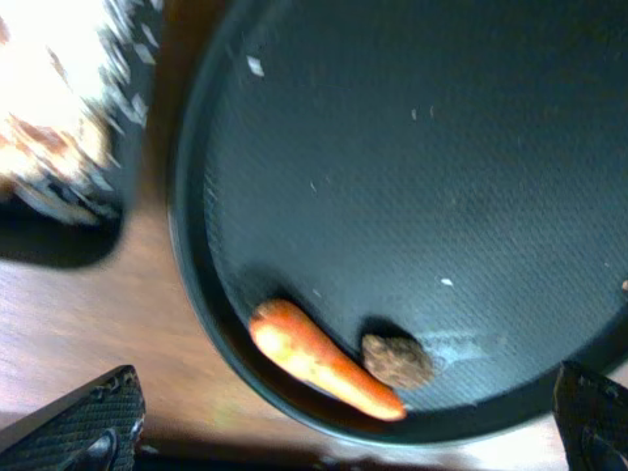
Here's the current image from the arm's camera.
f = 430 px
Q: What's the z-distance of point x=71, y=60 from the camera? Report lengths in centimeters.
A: It's 20.5 centimeters away.
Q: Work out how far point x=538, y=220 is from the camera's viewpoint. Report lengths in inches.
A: 10.7 inches.
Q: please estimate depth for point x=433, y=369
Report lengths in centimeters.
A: Around 28.5 centimeters.
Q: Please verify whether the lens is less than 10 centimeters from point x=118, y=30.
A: Nope.
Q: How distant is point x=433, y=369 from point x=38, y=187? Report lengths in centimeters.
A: It comes to 25.7 centimeters.
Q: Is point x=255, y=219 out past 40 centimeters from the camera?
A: Nope.
